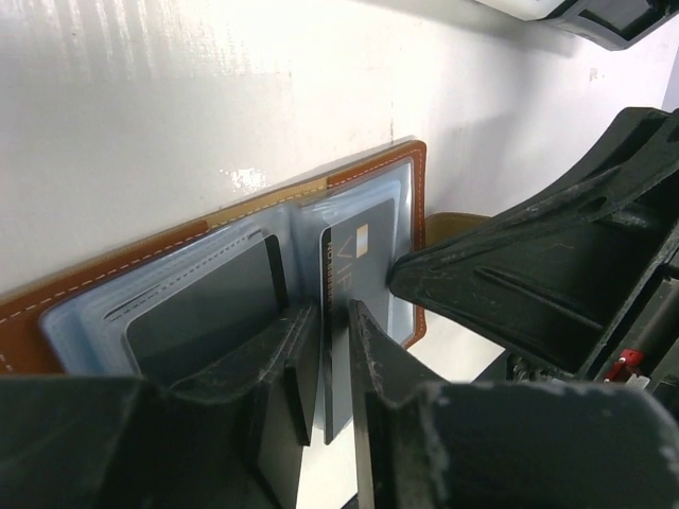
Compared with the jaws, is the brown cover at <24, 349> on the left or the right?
Left.
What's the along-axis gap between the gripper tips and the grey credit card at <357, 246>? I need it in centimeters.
2.0 centimeters.
